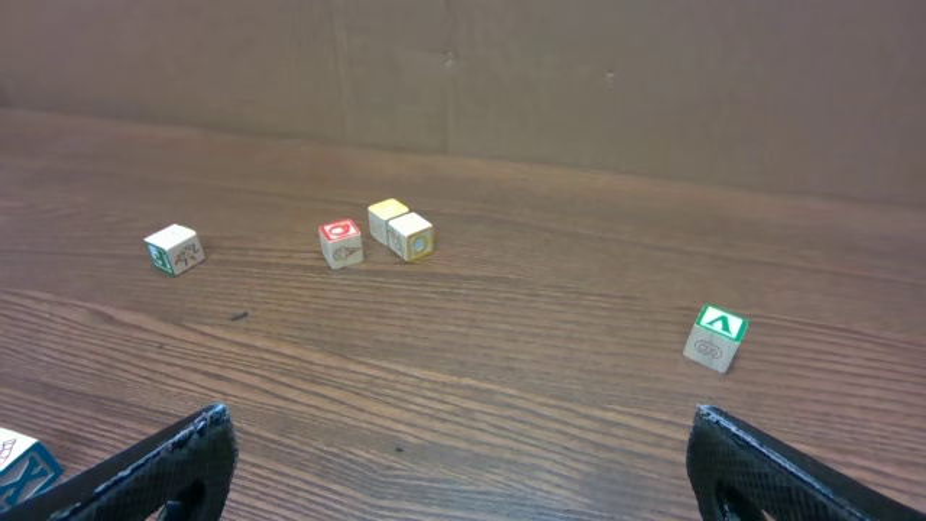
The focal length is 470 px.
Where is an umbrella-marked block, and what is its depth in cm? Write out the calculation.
Pixel: (718, 330)
Edge pixels: (704, 363), (727, 312)
Size in pixels = sqrt((727 - 704)^2 + (363 - 312)^2) = 56 px
Actual size ≈ 3.9 cm
Depth = focal length * actual size / size in pixels = 470 * 3.9 / 56 = 32.7 cm
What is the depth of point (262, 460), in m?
0.264
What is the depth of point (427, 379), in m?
0.313
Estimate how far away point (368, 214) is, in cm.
44.7
